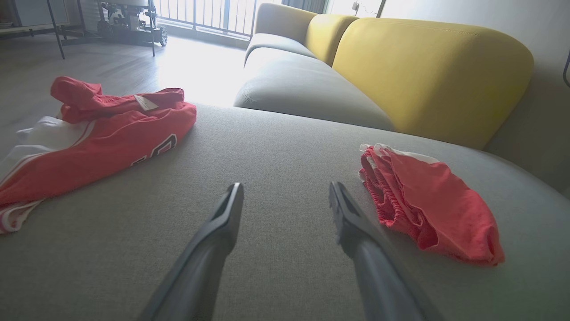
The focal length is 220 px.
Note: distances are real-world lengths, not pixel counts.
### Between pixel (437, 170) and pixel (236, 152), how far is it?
about 0.276 metres

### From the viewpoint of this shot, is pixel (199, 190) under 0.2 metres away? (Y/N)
N

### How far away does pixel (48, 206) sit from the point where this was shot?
about 0.198 metres

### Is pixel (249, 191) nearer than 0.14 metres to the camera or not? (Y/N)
N

